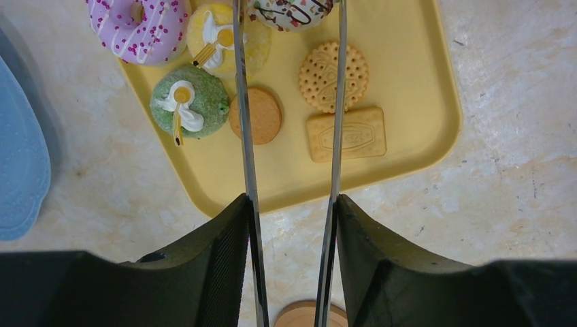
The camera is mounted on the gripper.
Determine the distance from the spot at pixel (5, 214) to the spot at pixel (324, 109).
A: 232 millimetres
B: 340 millimetres
C: 499 millimetres
D: 733 millimetres
Answer:
B
Which object lies further away from the lens, the spot at pixel (5, 214) or the spot at pixel (184, 263)?
A: the spot at pixel (184, 263)
B: the spot at pixel (5, 214)
Answer:
B
Quick one: depth of the spot at pixel (563, 114)?
A: 523 millimetres
B: 122 millimetres
C: 322 millimetres
D: 198 millimetres
Answer:
D
How far off is the spot at pixel (559, 216) from whoever took this picture?
A: 120 millimetres
B: 223 millimetres
C: 412 millimetres
Answer:
B
What distance is the spot at pixel (136, 30) from the camera at?
A: 189 millimetres
B: 121 millimetres
C: 77 millimetres
Answer:
A
What's the distance from my viewpoint to the spot at pixel (499, 179)?
A: 385 millimetres
B: 126 millimetres
C: 220 millimetres
Answer:
C
